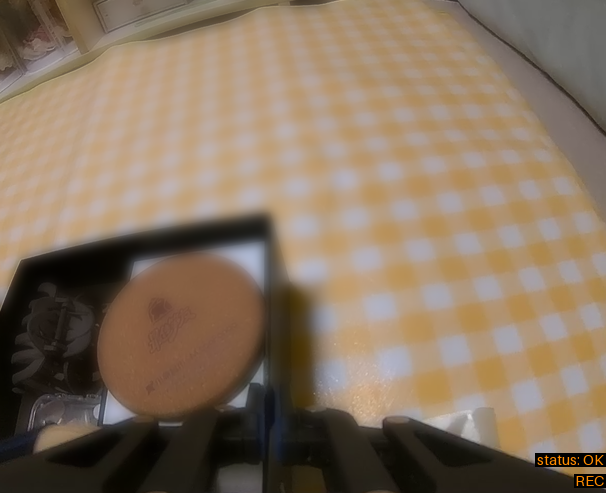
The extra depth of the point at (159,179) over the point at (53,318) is 137 millimetres.
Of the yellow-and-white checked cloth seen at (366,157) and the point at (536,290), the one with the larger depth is the yellow-and-white checked cloth seen at (366,157).
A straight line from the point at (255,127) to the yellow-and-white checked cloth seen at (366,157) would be 116 millimetres long.
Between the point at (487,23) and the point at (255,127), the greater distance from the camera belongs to the point at (487,23).
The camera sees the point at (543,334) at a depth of 208 millimetres.
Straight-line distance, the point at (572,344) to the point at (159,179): 366 millimetres.
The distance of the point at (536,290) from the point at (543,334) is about 33 millimetres.
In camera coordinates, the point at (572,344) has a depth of 200 millimetres.
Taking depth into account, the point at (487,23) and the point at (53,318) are 628 millimetres apart.
